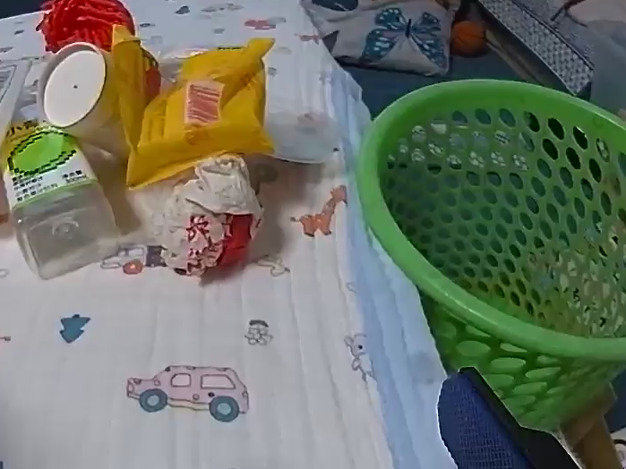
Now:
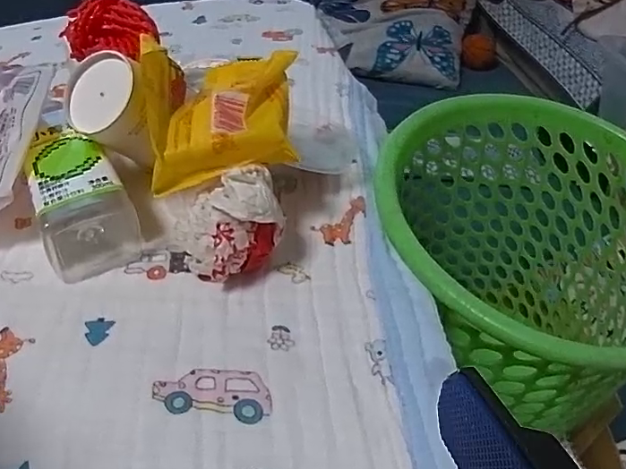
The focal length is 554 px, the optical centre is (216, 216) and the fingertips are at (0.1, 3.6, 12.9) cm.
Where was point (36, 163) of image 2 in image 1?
[11, 158]
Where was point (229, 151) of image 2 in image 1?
[203, 142]
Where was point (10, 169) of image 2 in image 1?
out of view
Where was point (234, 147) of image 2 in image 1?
[207, 137]
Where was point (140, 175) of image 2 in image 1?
[116, 168]
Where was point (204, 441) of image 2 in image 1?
[179, 440]
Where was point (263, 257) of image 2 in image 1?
[240, 249]
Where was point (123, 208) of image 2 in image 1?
[97, 203]
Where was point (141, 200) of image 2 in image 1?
[118, 193]
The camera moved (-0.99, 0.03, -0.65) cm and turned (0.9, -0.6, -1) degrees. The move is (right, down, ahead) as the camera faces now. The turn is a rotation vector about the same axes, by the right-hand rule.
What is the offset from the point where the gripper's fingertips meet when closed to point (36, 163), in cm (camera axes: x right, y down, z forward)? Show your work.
Match in image 1: (11, 158)
Lens distortion: too large to triangulate
Depth ≈ 32.9 cm
Right of the camera ≈ -11.1 cm
Down from the camera ≈ -3.3 cm
From the fingertips = (right, down, depth) - fingertips = (-11.1, -3.3, 32.9) - (0.1, 3.6, 12.9) = (-11.2, -6.9, 20.0) cm
Between the fingers? no
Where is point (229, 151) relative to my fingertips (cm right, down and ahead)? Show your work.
Match in image 1: (203, 142)
Lens distortion: small
With the camera's turn undone = (203, 142) rotated by (-0.9, 0.6, 1) degrees = (210, 151)
Parallax in x = 210 - 229 = -19 px
Pixels from centre = 210 - 216 = -6 px
Depth = (focal length * move right - pixels from centre * move ahead) / parallax = (554 * (-0.99) - (-6) * (-0.65)) / (-19) = (-548.46 - 3.9) / (-19) = -552.36 / (-19) = 29.1 cm
Right of the camera = (x - centre x) * depth / focal length = (229 - 216) * 29.1 / 554 = 0.7 cm
Down from the camera = (y - centre y) * depth / focal length = (151 - 216) * 29.1 / 554 = -3.4 cm
From the fingertips = (right, down, depth) - fingertips = (0.7, -3.4, 29.1) - (0.1, 3.6, 12.9) = (0.6, -7.0, 16.2) cm
Between the fingers? no
